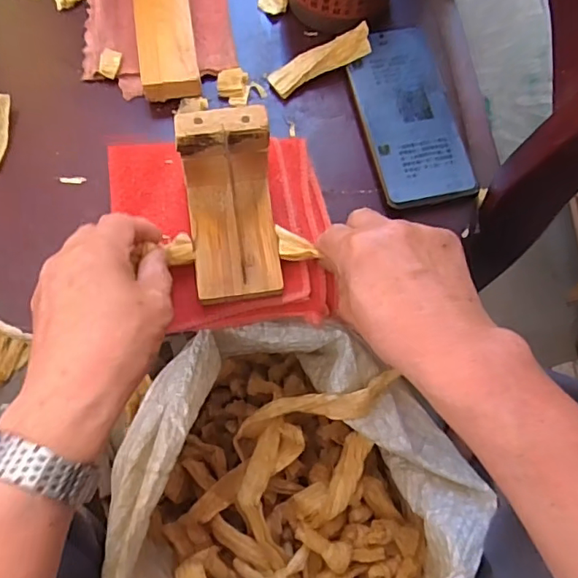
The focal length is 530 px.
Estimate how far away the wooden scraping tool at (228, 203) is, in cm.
35.4
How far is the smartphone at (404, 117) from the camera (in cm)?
43.1
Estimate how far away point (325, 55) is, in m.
0.429
